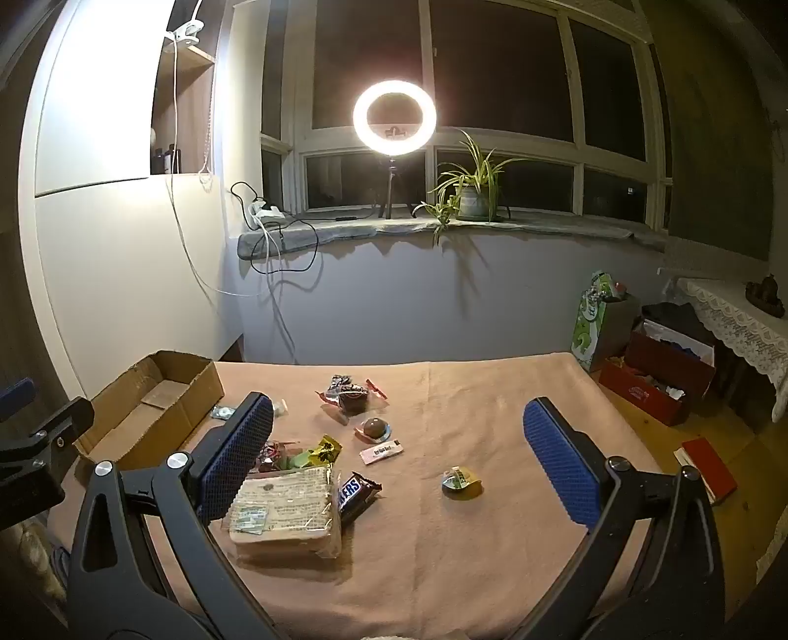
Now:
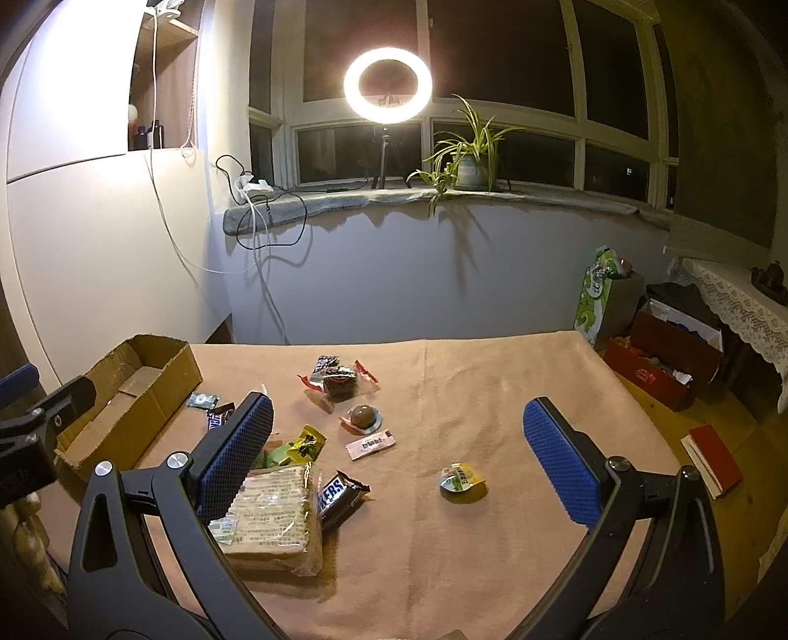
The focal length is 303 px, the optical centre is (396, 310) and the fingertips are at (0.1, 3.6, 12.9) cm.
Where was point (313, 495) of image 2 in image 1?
[335, 490]
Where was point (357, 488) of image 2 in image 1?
[370, 487]
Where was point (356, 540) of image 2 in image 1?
[369, 532]
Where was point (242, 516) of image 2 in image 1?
[272, 509]
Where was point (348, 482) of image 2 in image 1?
[363, 481]
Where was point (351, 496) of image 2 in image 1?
[365, 493]
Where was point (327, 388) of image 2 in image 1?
[342, 403]
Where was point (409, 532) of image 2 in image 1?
[415, 524]
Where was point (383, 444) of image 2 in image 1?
[392, 451]
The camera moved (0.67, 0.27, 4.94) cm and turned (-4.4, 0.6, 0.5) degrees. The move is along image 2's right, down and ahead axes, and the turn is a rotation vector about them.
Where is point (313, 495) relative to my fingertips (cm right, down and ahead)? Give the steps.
Match in image 1: (335, 490)
Lens distortion: large, but it has little effect on this depth
Without the rotation = (335, 490) rotated by (4.4, -0.6, -0.5) degrees = (336, 461)
Disparity in y = 461 - 495 = -34 px
Pixels from centre = 461 - 310 = 151 px
Depth = (focal length * move down - pixels from centre * move ahead) / disparity = (303 * 0.27 - 151 * 4.94) / (-34) = (81.81 - 745.94) / (-34) = -664.13 / (-34) = 19.5 cm
Right of the camera ~ -6.3 cm
Down from the camera ~ 14.3 cm
From the fingertips = (right, down, depth) - fingertips = (-6.3, 14.3, 19.5) - (0.1, 3.6, 12.9) = (-6.4, 10.7, 6.6) cm
Between the fingers? no
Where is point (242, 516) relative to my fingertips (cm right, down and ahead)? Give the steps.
Match in image 1: (272, 509)
Lens distortion: too large to triangulate
Depth by eye ~ 16.5 cm
Right of the camera ~ -11.5 cm
Down from the camera ~ 15.5 cm
From the fingertips = (right, down, depth) - fingertips = (-11.5, 15.5, 16.5) - (0.1, 3.6, 12.9) = (-11.6, 11.9, 3.6) cm
Between the fingers? no
